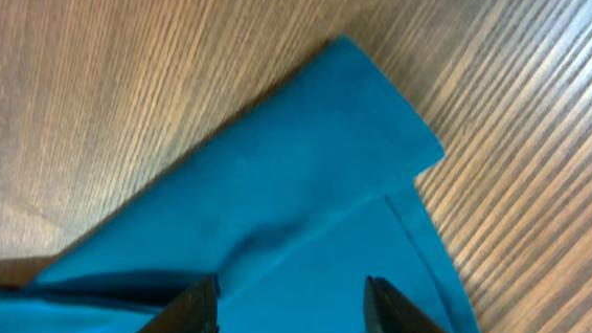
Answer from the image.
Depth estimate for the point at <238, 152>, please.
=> 0.190 m
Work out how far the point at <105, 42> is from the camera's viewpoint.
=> 0.188 m
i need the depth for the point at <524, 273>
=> 0.192 m
